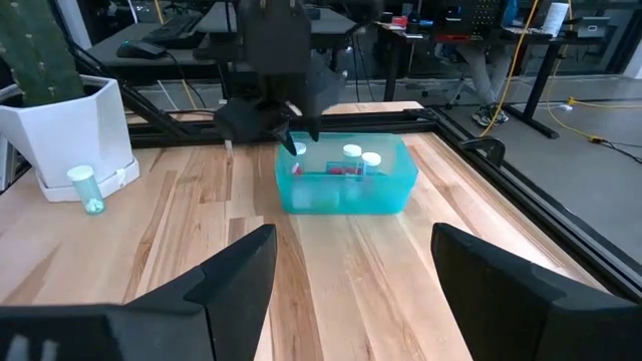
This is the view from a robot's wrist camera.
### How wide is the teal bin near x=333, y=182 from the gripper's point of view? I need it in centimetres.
About 17.8 cm.

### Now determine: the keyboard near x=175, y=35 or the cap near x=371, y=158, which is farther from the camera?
The keyboard.

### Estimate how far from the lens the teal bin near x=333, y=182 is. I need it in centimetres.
About 40.6 cm.

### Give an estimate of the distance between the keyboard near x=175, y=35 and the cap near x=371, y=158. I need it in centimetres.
About 83.6 cm.

